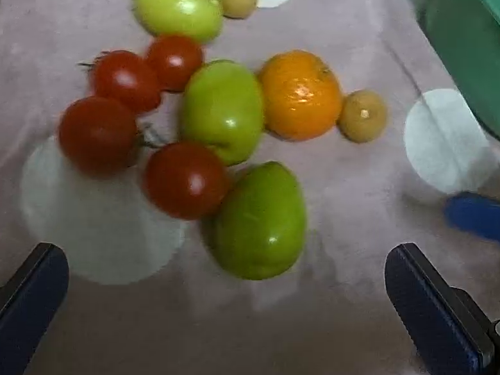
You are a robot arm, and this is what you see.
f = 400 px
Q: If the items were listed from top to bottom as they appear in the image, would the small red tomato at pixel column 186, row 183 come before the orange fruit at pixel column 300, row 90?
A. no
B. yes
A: A. no
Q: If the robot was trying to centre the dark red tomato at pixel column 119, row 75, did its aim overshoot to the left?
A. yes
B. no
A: B. no
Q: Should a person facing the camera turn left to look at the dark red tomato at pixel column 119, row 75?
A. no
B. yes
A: A. no
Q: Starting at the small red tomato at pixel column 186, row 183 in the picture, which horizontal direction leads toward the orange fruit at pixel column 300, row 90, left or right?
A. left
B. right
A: B. right
